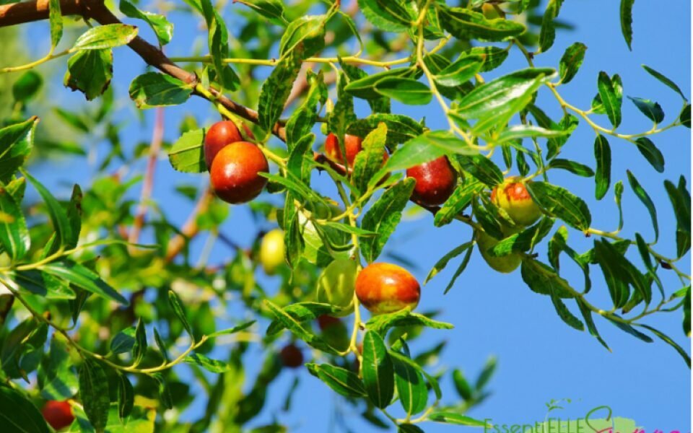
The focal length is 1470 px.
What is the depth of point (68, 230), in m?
0.551
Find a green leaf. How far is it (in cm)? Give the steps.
Position in the image: (500, 98)
Opposite edges: (462, 118), (553, 69)
Size in pixels = sqrt((553 - 462)^2 + (118 - 69)^2) = 103 px
Actual size ≈ 3.8 cm
Distance from the camera = focal length * actual size / size in pixels = 1470 * 3.8 / 103 = 54.2 cm
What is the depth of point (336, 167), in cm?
65.6
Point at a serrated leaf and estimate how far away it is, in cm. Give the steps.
Position in the image: (105, 37)
Opposite edges: (72, 46), (136, 30)
Size in pixels = sqrt((136 - 72)^2 + (46 - 30)^2) = 66 px
Actual size ≈ 2.9 cm
Distance from the camera = focal length * actual size / size in pixels = 1470 * 2.9 / 66 = 64.6 cm
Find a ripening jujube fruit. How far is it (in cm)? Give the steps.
Position in the image: (387, 289)
Opposite edges: (356, 283), (420, 294)
Size in pixels = sqrt((420 - 356)^2 + (294 - 283)^2) = 65 px
Actual size ≈ 2.7 cm
Distance from the camera = focal length * actual size / size in pixels = 1470 * 2.7 / 65 = 61.1 cm
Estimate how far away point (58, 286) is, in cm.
54.5
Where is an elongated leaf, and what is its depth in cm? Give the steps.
Position in the image: (83, 279)
Opposite edges: (43, 265), (127, 300)
Size in pixels = sqrt((127 - 43)^2 + (300 - 265)^2) = 91 px
Actual size ≈ 3.3 cm
Distance from the camera = focal length * actual size / size in pixels = 1470 * 3.3 / 91 = 53.3 cm
